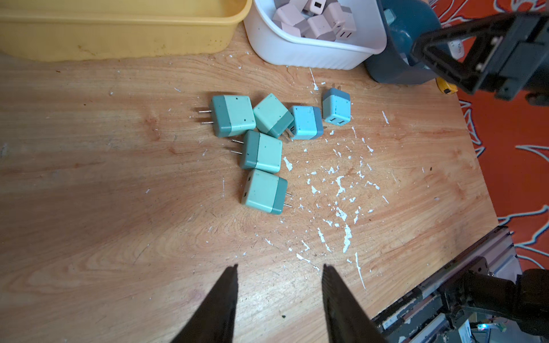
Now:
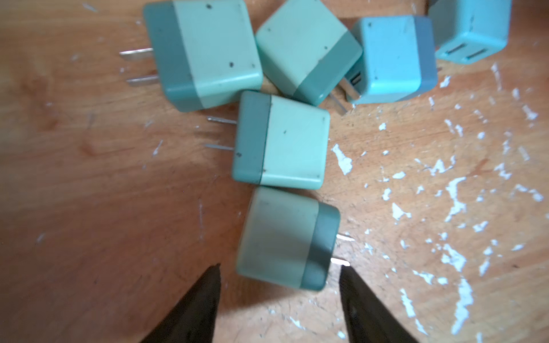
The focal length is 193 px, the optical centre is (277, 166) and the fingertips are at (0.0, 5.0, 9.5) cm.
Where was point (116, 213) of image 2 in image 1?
[184, 182]
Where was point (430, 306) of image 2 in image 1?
[331, 237]
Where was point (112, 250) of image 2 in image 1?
[181, 199]
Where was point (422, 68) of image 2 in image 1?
[317, 126]
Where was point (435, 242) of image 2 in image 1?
[332, 206]
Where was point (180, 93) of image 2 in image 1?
[225, 129]
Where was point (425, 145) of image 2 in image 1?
[325, 160]
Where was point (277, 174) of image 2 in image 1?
[262, 163]
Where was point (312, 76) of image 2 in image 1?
[275, 126]
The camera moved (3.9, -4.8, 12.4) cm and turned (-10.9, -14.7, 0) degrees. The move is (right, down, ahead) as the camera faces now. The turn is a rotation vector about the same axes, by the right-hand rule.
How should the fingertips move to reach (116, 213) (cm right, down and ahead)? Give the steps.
Same point in image 1: (184, 182)
Lens distortion: small
Corrected for the turn = (184, 182) rotated by (10.9, 14.7, 0) degrees = (239, 145)
Disparity in x = 239 - 116 = 123 px
Pixels from centre = 239 - 277 = -38 px
Depth = (focal length × move right - pixels from centre × move ahead) / disparity = (193 × 3.9 - (-38) × 12.4) / 123 = (752.7 - (-471.2)) / 123 = 1223.9 / 123 = 10.0 cm
Right of the camera = (x - centre x) × depth / focal length = (116 - 277) × 10.0 / 193 = -8.3 cm
Down from the camera = (y - centre y) × depth / focal length = (213 - 166) × 10.0 / 193 = 2.4 cm
Offset = (right, down, depth) - fingertips = (-8.3, 2.4, 10.0) - (0.0, 5.0, 9.5) = (-8.3, -2.6, 0.5) cm
Would the fingertips close on that exact spot? no
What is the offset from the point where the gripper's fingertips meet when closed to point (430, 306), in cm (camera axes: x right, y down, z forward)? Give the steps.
Same point in image 1: (331, 237)
Lens distortion: small
Corrected for the turn = (331, 237) rotated by (10.9, 14.7, 0) degrees = (385, 203)
Disparity in y = 203 - 306 = -103 px
Pixels from centre = 203 - 166 = 37 px
Depth = (focal length × move down - pixels from centre × move ahead) / disparity = (193 × (-4.8) - 37 × 12.4) / (-103) = (-926.4 - 458.8) / (-103) = -1385.2 / (-103) = 13.4 cm
Right of the camera ≈ 10.7 cm
Down from the camera ≈ 9.2 cm
Offset = (right, down, depth) - fingertips = (10.7, 9.2, 13.4) - (0.0, 5.0, 9.5) = (10.7, 4.2, 3.9) cm
Would the fingertips close on that exact spot? no
